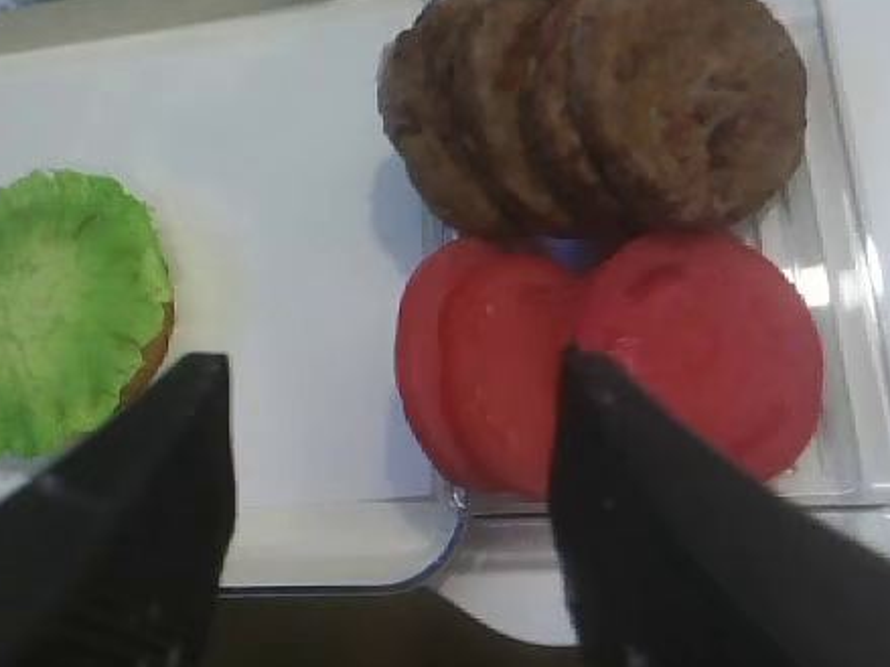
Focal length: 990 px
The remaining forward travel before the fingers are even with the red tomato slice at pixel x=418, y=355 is 15.7cm.
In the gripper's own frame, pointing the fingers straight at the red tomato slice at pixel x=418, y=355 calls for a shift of 0.9cm to the right and 7.9cm down.
